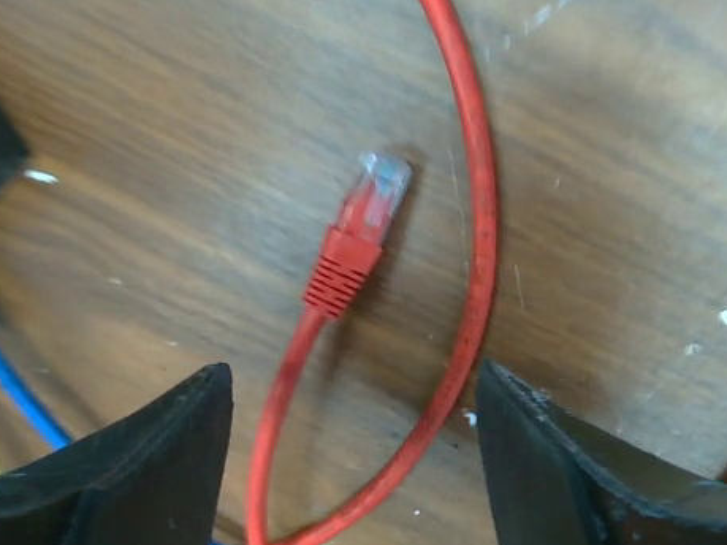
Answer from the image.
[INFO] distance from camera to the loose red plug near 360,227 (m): 0.159
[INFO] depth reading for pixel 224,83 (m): 0.171
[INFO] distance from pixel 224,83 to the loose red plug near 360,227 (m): 0.056
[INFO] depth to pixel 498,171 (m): 0.154
